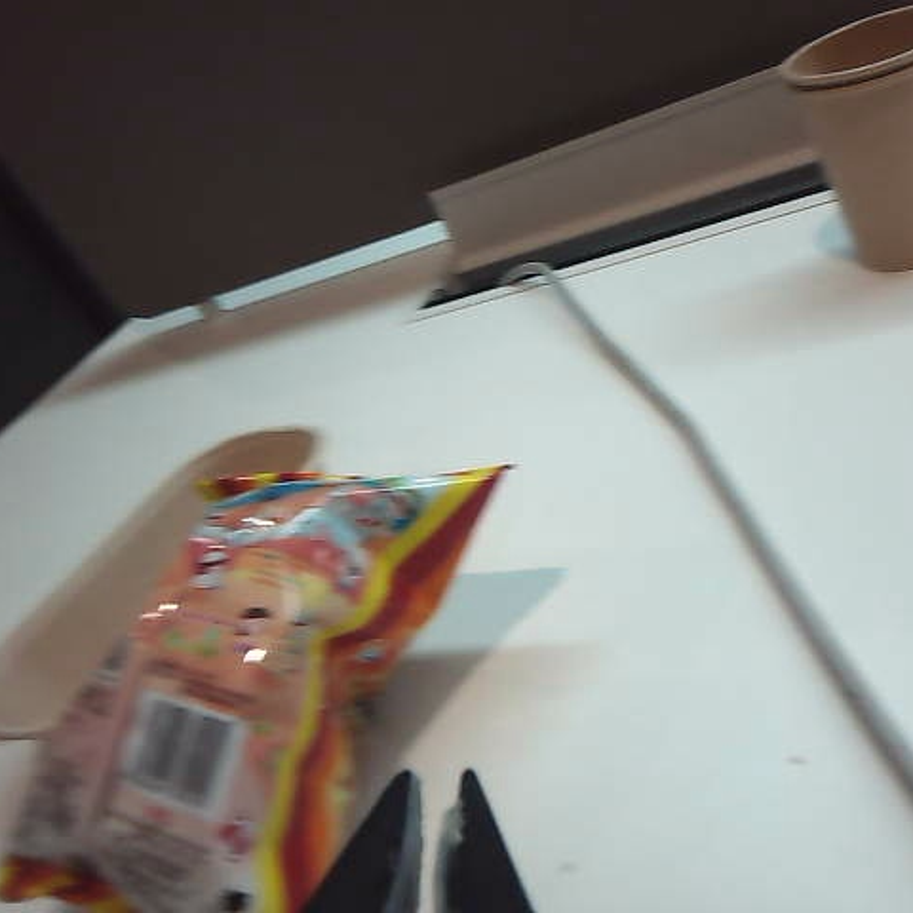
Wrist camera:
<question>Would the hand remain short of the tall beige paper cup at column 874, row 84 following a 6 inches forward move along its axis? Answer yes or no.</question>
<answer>yes</answer>
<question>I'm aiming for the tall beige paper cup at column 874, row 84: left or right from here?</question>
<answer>Right, judging by the image.</answer>
